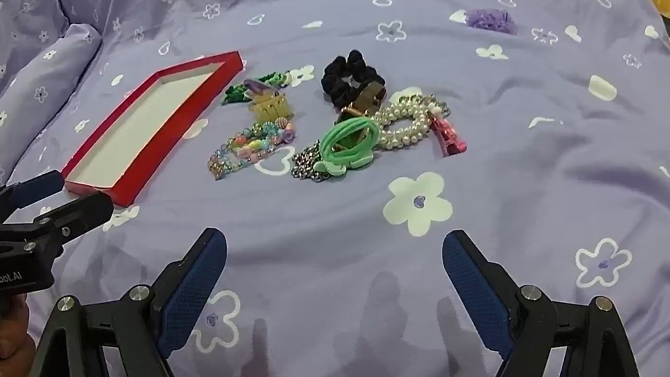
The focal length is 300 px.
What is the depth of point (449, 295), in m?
0.132
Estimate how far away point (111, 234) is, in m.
0.187
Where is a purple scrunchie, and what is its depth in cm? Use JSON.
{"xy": [497, 21], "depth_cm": 33.3}
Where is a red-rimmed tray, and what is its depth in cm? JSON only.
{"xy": [135, 138], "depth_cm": 35.7}
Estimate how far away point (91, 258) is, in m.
0.173
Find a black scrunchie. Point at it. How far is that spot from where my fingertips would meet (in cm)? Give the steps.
Where the fingertips would meet: pixel (334, 231), depth: about 12.9 cm
Black scrunchie: pixel (354, 66), depth: about 30.7 cm
Forward = object depth - fingertip depth = 30.7 - 12.9 = 17.8 cm
Right of the fingertips: about 2.2 cm
Down from the fingertips: about -12.6 cm
Straight-line distance = sqrt(forward^2 + right^2 + down^2) = sqrt(17.8^2 + 2.2^2 + (-12.6)^2) = 21.9 cm
